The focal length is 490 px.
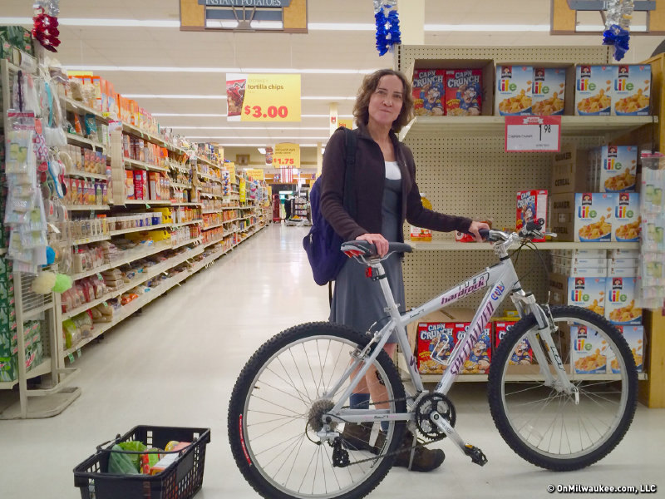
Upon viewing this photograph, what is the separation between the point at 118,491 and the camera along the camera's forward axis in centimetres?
165

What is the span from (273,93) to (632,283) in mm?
6819

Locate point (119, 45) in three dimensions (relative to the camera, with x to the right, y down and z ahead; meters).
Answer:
(-3.67, -3.51, 8.40)

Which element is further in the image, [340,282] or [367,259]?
[340,282]

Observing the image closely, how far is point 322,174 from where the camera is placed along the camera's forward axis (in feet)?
6.56

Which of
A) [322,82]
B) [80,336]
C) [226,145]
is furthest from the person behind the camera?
[226,145]

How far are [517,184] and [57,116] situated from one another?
9.56 feet

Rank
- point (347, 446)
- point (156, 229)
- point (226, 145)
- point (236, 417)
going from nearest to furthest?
point (236, 417)
point (347, 446)
point (156, 229)
point (226, 145)

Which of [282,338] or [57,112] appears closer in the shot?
[282,338]

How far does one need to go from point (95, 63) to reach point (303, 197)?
19.1 m

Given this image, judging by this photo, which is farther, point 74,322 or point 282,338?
point 74,322

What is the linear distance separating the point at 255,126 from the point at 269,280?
10593mm

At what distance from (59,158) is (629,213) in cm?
342

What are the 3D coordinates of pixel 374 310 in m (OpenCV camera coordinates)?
(0.17, 0.25, 2.01)

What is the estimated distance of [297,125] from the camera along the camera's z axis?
16.9 m

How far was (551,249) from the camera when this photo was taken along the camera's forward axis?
297 centimetres

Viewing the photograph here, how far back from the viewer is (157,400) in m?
2.88

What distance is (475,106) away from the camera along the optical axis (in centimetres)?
281

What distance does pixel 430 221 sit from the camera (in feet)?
7.37

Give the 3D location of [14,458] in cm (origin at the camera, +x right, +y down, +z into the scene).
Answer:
(-144, 94, 220)

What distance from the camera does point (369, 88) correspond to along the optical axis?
6.75 ft

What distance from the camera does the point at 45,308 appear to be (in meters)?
2.90

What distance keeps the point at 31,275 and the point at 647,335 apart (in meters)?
3.53
